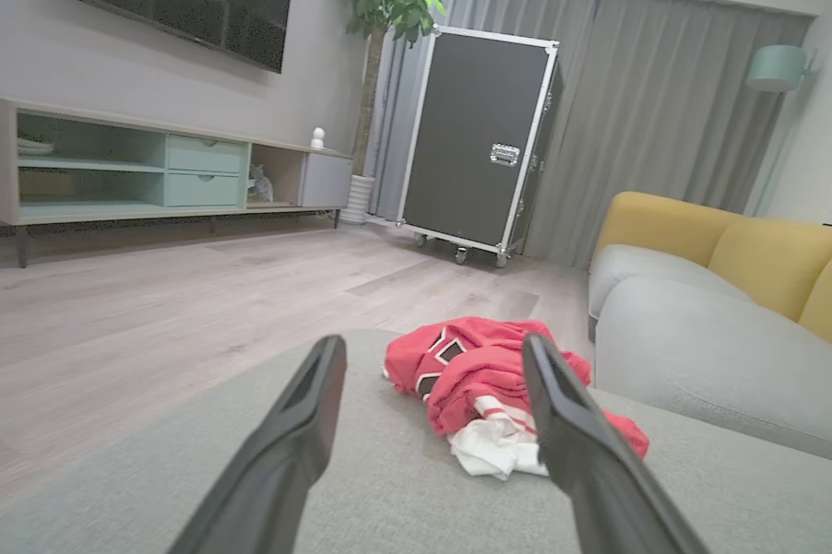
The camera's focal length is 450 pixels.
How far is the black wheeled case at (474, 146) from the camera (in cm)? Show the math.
True size ≈ 72.3 cm
Opposite edges: (412, 136), (532, 156)
Size in pixels = √((532 − 412)² + (156 − 136)²) = 122 px
Distance from the camera = focal length × true size ÷ size in pixels = 450 × 72.3 ÷ 122 = 266.7 cm
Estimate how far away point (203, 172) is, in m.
1.924
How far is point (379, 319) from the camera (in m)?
1.618
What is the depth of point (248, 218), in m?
2.783
